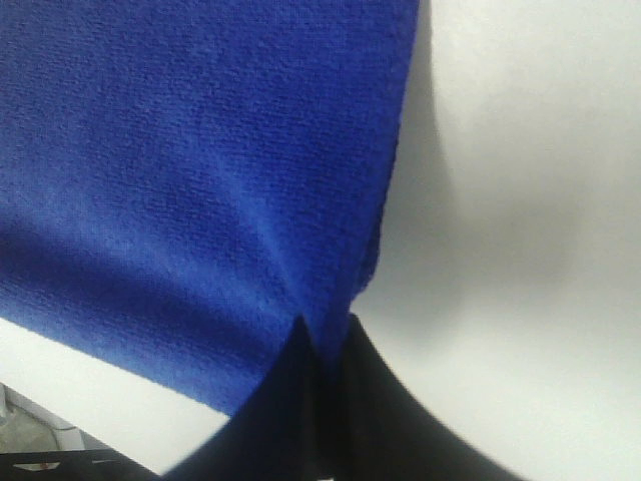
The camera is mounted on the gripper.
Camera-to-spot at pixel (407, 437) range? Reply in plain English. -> The spot at pixel (407, 437) is at a depth of 2.8 inches.
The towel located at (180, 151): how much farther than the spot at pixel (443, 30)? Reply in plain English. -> The front-to-back separation from the spot at pixel (443, 30) back to the towel located at (180, 151) is 1.4 inches.
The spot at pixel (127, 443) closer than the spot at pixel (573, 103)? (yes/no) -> no
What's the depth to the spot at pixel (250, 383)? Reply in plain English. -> The spot at pixel (250, 383) is at a depth of 5.5 inches.
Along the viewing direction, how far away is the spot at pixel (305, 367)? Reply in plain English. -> The z-distance from the camera to the spot at pixel (305, 367) is 3.6 inches.
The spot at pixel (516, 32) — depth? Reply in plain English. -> The camera's distance to the spot at pixel (516, 32) comes out to 4.0 inches.
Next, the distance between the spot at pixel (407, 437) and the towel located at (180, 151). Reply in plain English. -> The distance separating the spot at pixel (407, 437) and the towel located at (180, 151) is roughly 4.0 inches.
